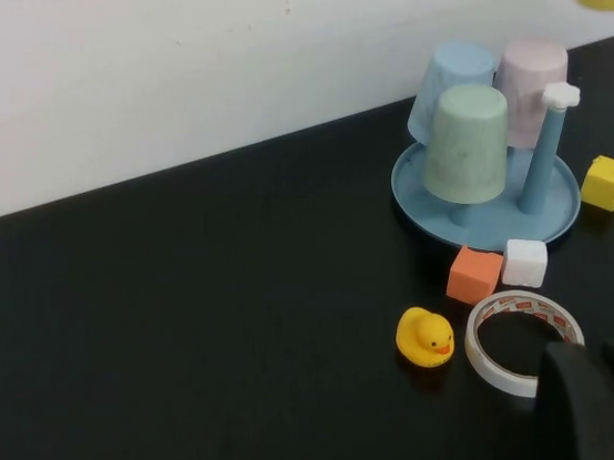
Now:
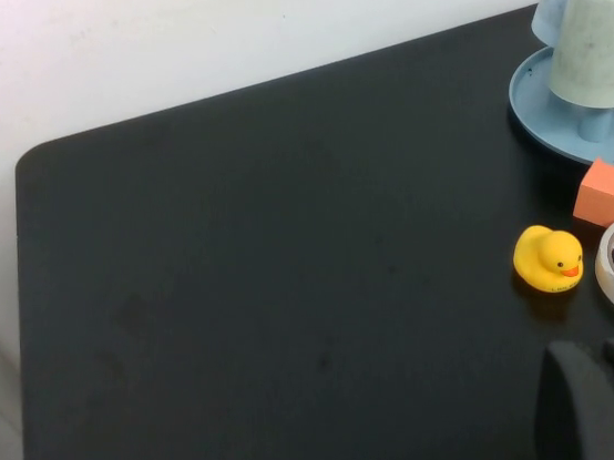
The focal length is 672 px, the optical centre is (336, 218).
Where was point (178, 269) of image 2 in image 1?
[88, 360]
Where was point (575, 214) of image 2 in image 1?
[448, 294]
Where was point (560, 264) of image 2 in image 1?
[434, 343]
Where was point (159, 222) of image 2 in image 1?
[67, 312]
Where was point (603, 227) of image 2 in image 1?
[471, 305]
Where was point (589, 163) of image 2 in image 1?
[458, 247]
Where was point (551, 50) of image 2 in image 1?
[424, 147]
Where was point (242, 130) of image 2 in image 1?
[148, 217]
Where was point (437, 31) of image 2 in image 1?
[328, 119]
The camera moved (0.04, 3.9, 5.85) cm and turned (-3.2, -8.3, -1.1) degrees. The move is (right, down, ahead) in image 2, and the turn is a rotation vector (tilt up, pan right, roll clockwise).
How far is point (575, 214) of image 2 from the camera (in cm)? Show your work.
In image 1: (448, 294)
Lens distortion: small
With the camera's turn undone = (448, 294) rotated by (3.2, 8.3, 1.1) degrees = (549, 261)
Disparity in y = 261 - 214 = 47 px
Pixels from centre = 261 - 218 = 43 px
Depth = (focal length · move down - pixels from centre · move ahead) / disparity = (672 · 3.9 - 43 · 5.85) / 47 = (2620.8 - 251.55) / 47 = 2369.25 / 47 = 50.4 cm
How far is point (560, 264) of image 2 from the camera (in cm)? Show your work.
In image 1: (434, 343)
Lens distortion: small
With the camera's turn undone = (434, 343) rotated by (3.2, 8.3, 1.1) degrees = (533, 311)
Disparity in y = 311 - 264 = 47 px
Pixels from centre = 311 - 218 = 93 px
Depth = (focal length · move down - pixels from centre · move ahead) / disparity = (672 · 3.9 - 93 · 5.85) / 47 = (2620.8 - 544.05) / 47 = 2076.75 / 47 = 44.2 cm
